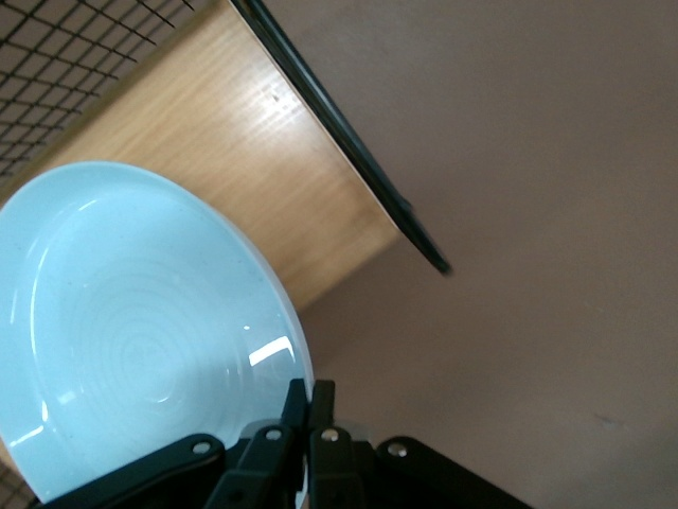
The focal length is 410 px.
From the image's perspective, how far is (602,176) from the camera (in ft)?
1.25

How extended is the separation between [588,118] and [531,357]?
24.0cm

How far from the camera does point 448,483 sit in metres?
0.10

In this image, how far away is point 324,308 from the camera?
40.7 centimetres

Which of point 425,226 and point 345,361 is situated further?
point 345,361

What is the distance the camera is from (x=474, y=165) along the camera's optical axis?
37.6 cm

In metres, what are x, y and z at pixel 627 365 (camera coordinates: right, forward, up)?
(0.304, 0.432, -0.116)

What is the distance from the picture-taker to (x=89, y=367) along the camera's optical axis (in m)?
0.20

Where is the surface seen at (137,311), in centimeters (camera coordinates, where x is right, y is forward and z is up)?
(-9.3, 18.5, -2.5)

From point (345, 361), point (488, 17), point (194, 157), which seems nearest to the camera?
point (194, 157)

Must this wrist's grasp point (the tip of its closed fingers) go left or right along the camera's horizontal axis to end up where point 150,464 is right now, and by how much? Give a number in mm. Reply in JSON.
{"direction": "left", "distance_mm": 38}

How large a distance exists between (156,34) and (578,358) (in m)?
0.51

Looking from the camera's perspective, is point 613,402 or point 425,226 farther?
point 613,402

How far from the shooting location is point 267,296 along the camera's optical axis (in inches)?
6.50

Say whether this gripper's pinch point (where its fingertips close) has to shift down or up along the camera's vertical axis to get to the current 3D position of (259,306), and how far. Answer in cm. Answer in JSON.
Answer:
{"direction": "up", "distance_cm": 3.9}

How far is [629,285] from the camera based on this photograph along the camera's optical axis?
0.41 metres

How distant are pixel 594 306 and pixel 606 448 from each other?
17.5 cm

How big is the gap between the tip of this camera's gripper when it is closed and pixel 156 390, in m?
0.08

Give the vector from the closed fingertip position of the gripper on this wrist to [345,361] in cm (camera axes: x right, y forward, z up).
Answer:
(1.5, 25.9, -4.8)

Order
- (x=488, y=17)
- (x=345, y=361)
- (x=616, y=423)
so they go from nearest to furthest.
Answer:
(x=488, y=17), (x=345, y=361), (x=616, y=423)

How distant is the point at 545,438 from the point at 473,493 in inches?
17.18

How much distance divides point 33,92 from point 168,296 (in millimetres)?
301

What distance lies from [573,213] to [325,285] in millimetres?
283

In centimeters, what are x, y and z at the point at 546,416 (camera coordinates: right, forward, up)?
(22.4, 44.6, -17.5)

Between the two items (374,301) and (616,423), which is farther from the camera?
(616,423)

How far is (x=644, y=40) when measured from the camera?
1.153ft

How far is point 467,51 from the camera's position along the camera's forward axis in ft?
1.15
